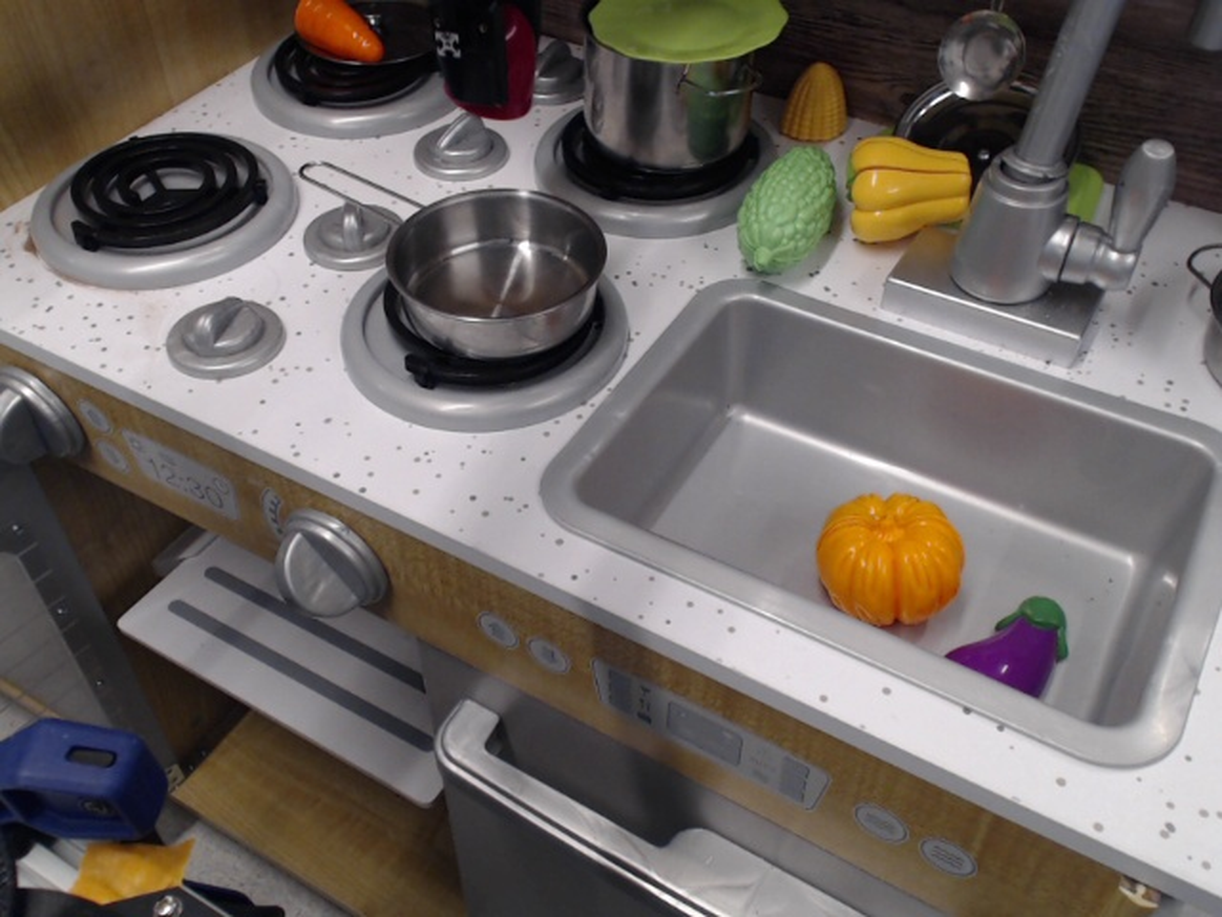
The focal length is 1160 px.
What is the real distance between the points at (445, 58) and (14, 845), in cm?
36.3
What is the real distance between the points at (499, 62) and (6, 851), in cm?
38.0
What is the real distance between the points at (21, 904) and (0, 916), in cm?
0.5
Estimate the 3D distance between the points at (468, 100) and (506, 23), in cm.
5.2
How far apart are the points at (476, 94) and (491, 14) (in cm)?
4.2
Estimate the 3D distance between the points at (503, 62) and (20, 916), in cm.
39.0
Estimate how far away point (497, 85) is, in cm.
49.8
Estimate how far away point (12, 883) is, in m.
0.20
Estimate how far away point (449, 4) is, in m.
0.46
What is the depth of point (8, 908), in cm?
19.5
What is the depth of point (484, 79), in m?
0.51
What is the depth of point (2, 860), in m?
0.19
